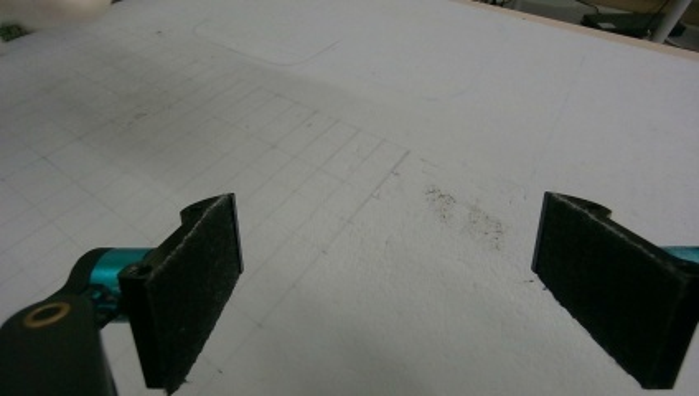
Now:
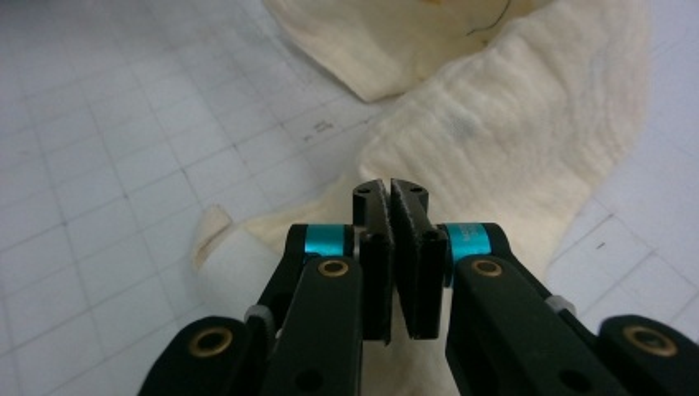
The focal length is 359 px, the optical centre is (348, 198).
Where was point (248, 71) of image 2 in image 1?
[84, 100]
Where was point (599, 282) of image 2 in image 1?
[311, 139]
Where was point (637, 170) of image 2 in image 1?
[334, 89]
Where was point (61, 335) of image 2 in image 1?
out of view
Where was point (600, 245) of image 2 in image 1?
[312, 124]
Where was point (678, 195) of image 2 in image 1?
[356, 94]
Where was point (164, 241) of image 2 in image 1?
[37, 192]
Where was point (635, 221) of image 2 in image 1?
[332, 110]
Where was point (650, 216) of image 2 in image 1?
[340, 106]
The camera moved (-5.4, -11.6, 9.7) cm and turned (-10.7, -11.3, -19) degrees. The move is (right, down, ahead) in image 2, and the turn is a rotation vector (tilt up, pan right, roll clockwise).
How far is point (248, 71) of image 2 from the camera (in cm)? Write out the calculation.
Match in image 1: (84, 100)
Lens distortion: small
Without the rotation = (84, 100) rotated by (10.7, 11.3, 19) degrees = (216, -31)
Disparity in y = -31 - 71 = -102 px
Pixels from centre = -31 - 198 = -229 px
Depth = (focal length · move down - pixels from centre · move ahead) / disparity = (359 · (-11.6) - (-229) · 9.7) / (-102) = (-4164.4 - (-2221.3)) / (-102) = -1943.1 / (-102) = 19.1 cm
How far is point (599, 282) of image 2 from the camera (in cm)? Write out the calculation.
Match in image 1: (311, 139)
Lens distortion: small
Without the rotation = (311, 139) rotated by (10.7, 11.3, 19) degrees = (415, 70)
Disparity in y = 70 - 282 = -212 px
Pixels from centre = 70 - 198 = -128 px
Depth = (focal length · move down - pixels from centre · move ahead) / disparity = (359 · (-11.6) - (-128) · 9.7) / (-212) = (-4164.4 - (-1241.6)) / (-212) = -2922.8 / (-212) = 13.8 cm
